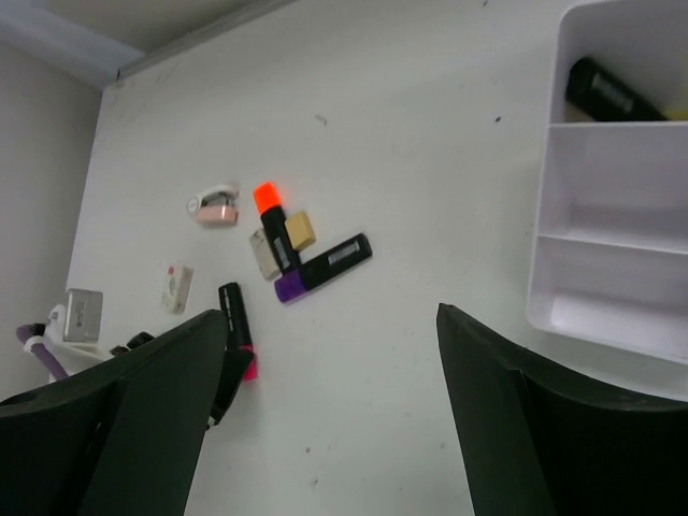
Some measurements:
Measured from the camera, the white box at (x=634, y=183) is 10 inches away.
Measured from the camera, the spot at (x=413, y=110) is 15 inches away.
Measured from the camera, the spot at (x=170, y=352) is 4 inches away.
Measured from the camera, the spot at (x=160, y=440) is 4 inches away.
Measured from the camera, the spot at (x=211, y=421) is 14 inches away.
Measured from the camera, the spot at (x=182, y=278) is 20 inches away.
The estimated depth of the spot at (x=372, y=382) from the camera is 14 inches.
